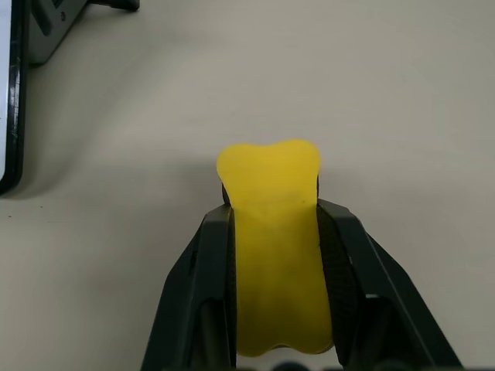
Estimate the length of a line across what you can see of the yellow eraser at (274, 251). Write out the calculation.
Physical span ≈ 6.1 cm
Opposite edges: (267, 144), (281, 346)
Span in pixels = √((281 − 267)² + (346 − 144)²) = 202 px
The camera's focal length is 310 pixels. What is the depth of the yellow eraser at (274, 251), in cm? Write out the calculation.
Depth = focal length × physical span / span in pixels = 310 × 6.1 / 202 = 9.4 cm
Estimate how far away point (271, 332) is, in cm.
8.0
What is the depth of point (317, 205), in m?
0.093
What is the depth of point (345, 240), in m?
0.071
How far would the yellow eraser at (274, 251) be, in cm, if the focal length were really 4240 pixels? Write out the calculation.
Depth = focal length × physical span / span in pixels = 4240 × 6.1 / 202 = 128.0 cm
